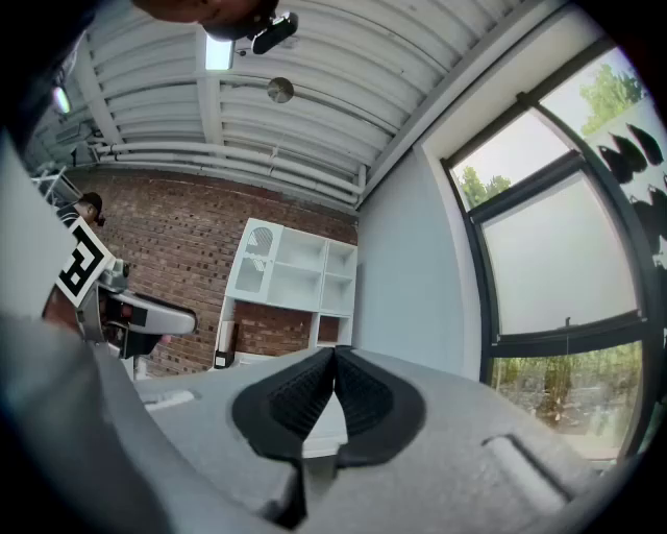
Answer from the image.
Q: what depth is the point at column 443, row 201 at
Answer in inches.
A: Roughly 33.2 in
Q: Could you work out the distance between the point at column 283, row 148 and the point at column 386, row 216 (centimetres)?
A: Roughly 139.3 cm
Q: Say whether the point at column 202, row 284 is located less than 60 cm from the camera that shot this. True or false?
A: False
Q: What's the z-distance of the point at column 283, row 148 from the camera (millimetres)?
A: Roughly 1511 mm
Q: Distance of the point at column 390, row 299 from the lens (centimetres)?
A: Roughly 115.6 cm
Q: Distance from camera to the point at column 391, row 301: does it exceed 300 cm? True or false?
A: False
